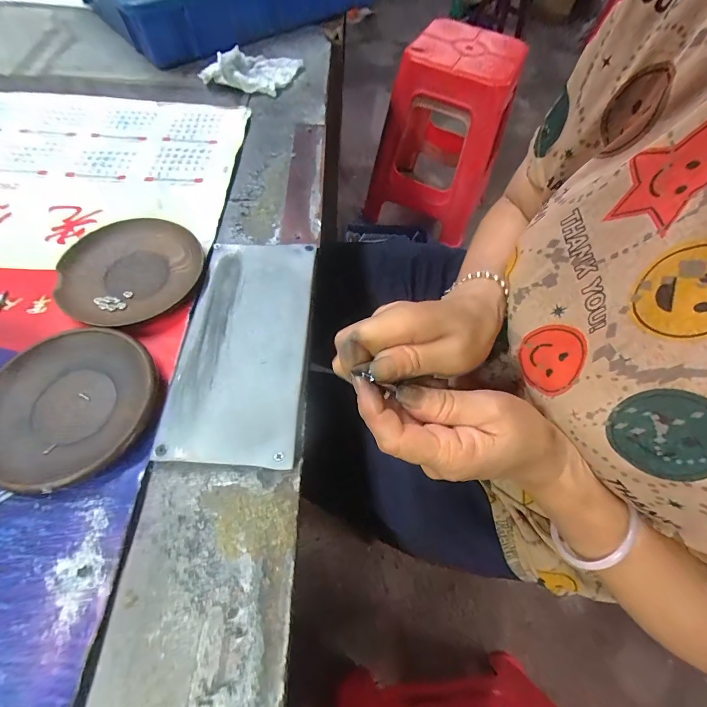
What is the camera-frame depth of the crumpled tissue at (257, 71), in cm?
45.8
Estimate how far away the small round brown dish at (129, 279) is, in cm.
30.9
